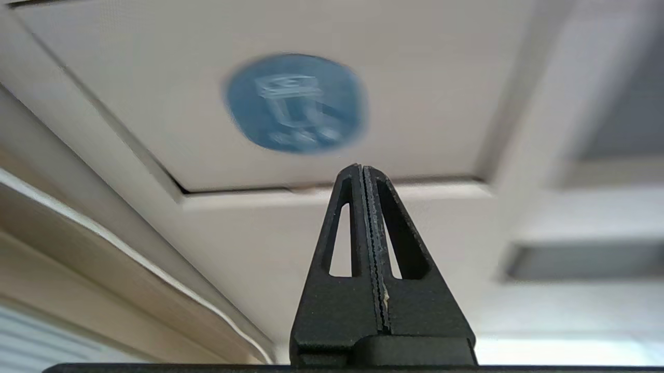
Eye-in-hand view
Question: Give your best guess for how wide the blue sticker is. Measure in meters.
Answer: 0.099

